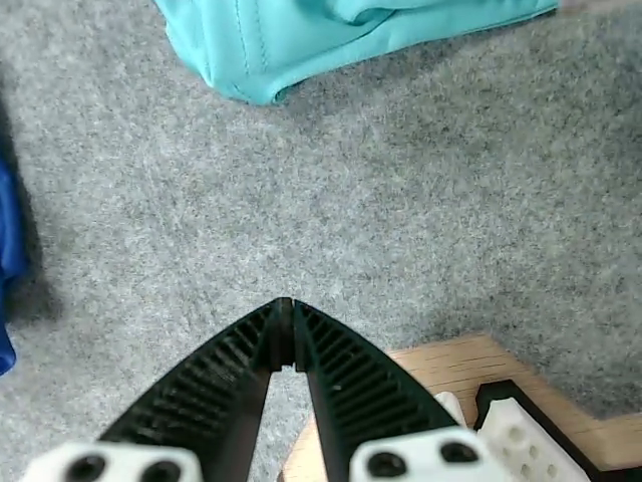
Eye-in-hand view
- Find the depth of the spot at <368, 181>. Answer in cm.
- Approx. 18 cm
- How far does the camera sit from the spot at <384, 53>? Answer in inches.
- Approx. 7 in
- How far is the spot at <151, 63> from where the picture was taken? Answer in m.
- Approx. 0.19 m
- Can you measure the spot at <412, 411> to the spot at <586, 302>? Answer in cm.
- Approx. 13 cm
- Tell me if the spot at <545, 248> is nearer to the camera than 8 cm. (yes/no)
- No
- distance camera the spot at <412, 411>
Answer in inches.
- Approx. 3 in
